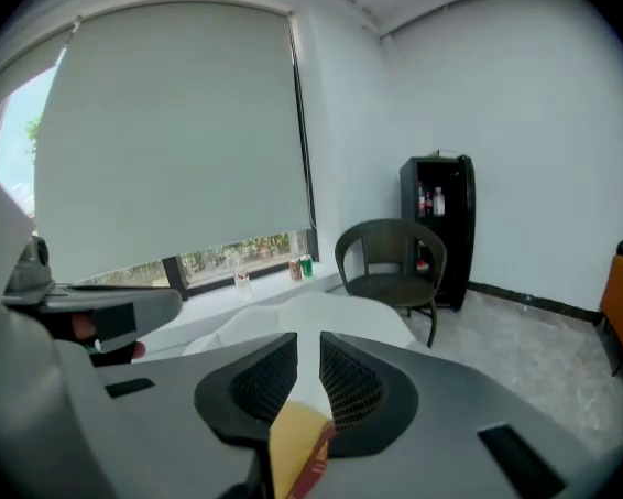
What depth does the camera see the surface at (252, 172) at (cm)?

About 90.5 cm.

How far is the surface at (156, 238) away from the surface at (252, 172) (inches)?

roughly 25.3 in

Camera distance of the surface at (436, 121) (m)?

Roughly 1.070 m.

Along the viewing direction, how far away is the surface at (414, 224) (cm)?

The camera is 84.5 cm from the surface at (414, 224).

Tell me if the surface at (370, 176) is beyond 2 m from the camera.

nope

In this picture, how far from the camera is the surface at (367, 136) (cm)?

It's roughly 103.9 cm from the lens.

